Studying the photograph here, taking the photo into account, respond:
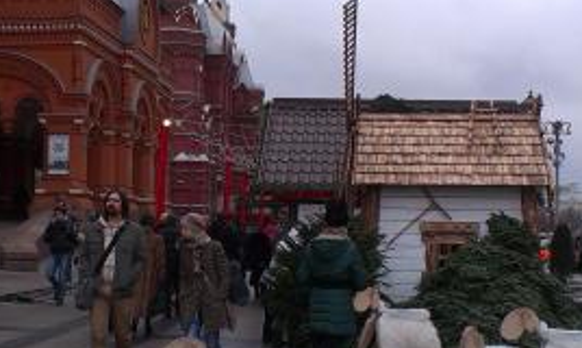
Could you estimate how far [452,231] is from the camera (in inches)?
571

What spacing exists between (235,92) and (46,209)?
52.6 meters

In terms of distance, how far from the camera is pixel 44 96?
89.5 feet

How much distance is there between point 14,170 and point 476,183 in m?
21.3

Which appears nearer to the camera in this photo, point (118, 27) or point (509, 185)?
point (509, 185)

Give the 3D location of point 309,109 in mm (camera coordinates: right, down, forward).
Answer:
(338, -1224, 20176)

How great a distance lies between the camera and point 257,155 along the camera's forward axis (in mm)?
19634

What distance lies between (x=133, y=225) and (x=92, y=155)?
69.5 ft

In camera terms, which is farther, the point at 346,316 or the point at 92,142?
the point at 92,142

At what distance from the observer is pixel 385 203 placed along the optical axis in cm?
1482

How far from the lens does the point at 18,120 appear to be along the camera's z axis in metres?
28.7

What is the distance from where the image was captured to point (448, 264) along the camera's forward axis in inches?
473

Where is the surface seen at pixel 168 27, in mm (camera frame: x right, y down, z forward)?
(-7490, -8948, 63575)

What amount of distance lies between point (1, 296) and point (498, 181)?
31.6 feet

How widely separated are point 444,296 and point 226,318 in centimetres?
264

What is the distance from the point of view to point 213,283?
10.3 m

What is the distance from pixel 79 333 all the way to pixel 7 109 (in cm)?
1460

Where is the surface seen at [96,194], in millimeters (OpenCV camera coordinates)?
(-5565, 592, 29661)

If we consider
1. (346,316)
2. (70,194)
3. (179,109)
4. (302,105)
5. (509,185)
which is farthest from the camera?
(179,109)

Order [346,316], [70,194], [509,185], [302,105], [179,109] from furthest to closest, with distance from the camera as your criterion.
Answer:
1. [179,109]
2. [70,194]
3. [302,105]
4. [509,185]
5. [346,316]

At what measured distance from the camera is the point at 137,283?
10.1 metres

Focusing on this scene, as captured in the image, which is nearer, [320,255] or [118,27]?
[320,255]

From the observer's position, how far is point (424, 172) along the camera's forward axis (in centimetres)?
1451
